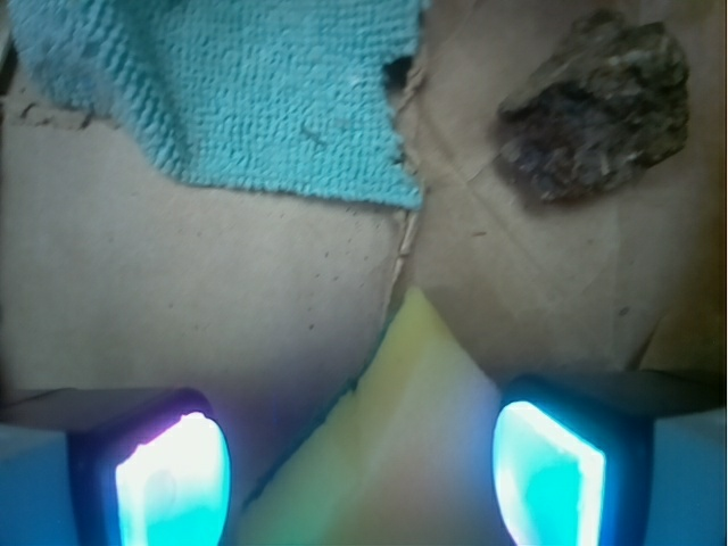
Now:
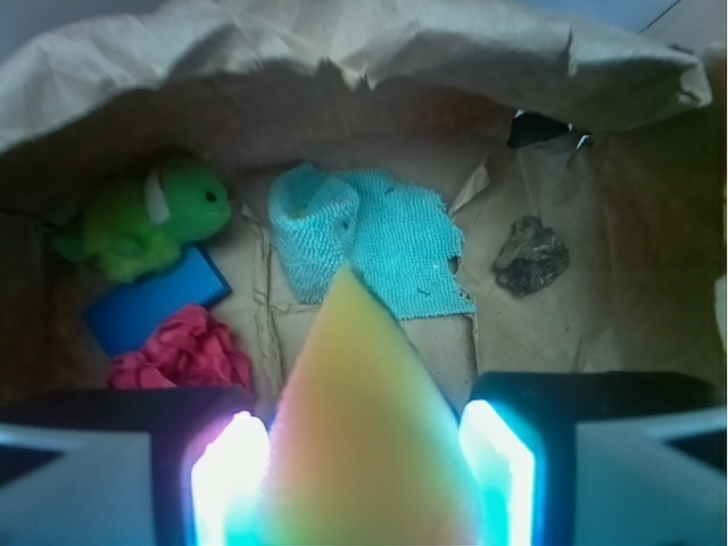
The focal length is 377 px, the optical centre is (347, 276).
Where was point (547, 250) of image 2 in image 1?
[644, 70]
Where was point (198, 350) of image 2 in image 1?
out of view
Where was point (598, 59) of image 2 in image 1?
out of view
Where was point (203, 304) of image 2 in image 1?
out of view
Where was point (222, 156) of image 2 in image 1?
out of view
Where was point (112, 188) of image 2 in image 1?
out of view
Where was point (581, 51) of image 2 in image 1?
out of view
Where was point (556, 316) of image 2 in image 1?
[607, 278]
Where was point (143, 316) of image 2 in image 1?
out of view
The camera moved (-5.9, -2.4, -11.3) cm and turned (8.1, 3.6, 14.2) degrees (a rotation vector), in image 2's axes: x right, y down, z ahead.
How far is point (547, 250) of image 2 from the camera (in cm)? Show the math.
In image 1: (644, 70)
Lens distortion: too large to triangulate
Estimated depth ≈ 17.8 cm
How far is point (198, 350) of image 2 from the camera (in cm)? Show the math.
In image 1: out of view, so can't triangulate
Estimated depth ≈ 16.6 cm
